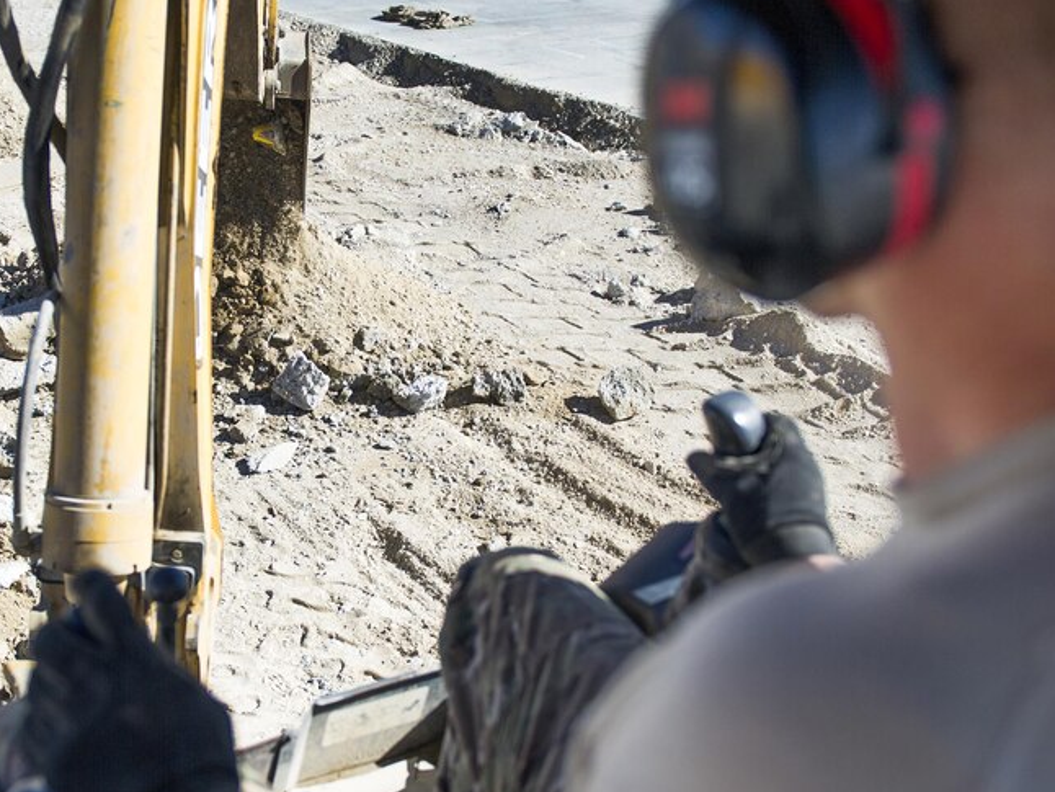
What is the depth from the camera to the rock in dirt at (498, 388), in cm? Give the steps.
Edges: (471, 386), (526, 386)
True size parallel to the image plane ≈ 20.9 cm
Apparent size = 526 - 471 = 55 px
Focal length ≈ 1420 px
Distance = focal length · true size / apparent size = 1420 · 20.9 / 55 = 539.6 cm
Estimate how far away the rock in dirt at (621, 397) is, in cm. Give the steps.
Edges: (596, 393), (653, 393)
True size parallel to the image plane ≈ 21.0 cm
Apparent size = 653 - 596 = 57 px
Distance = focal length · true size / apparent size = 1420 · 21.0 / 57 = 523.2 cm
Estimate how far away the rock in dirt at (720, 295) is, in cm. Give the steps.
Edges: (689, 310), (759, 310)
True size parallel to the image plane ≈ 28.9 cm
Apparent size = 759 - 689 = 70 px
Distance = focal length · true size / apparent size = 1420 · 28.9 / 70 = 586.3 cm
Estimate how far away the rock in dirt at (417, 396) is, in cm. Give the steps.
Edges: (393, 401), (448, 384)
True size parallel to the image plane ≈ 21.4 cm
Apparent size = √((448 - 393)² + (401 - 384)²) = 58 px
Distance = focal length · true size / apparent size = 1420 · 21.4 / 58 = 523.9 cm
